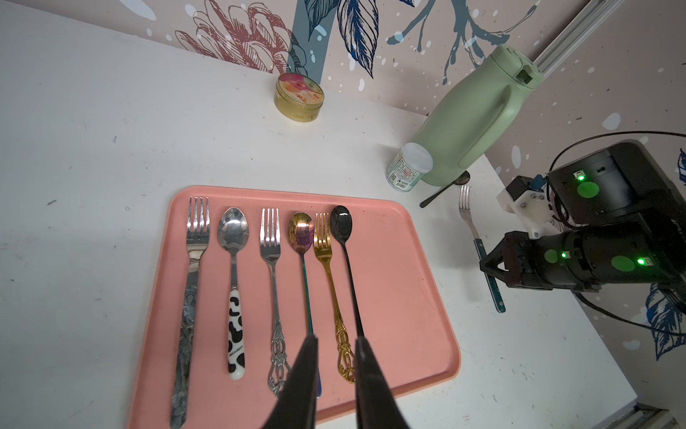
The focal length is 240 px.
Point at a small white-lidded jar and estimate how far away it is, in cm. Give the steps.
Location: (413, 163)
Edges: (397, 156), (420, 179)
Size in pixels = √((420 − 397)² + (179 − 156)²) = 33 px
Physical size ≈ 6.1 cm
Distance from the camera = focal length × physical size / size in pixels = 240 × 6.1 / 33 = 44.4 cm
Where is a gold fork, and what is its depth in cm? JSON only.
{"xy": [322, 240], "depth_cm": 36.4}
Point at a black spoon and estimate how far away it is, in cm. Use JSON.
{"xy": [341, 219], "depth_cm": 37.4}
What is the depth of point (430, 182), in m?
0.550
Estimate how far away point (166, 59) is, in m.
0.449
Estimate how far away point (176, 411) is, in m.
0.211
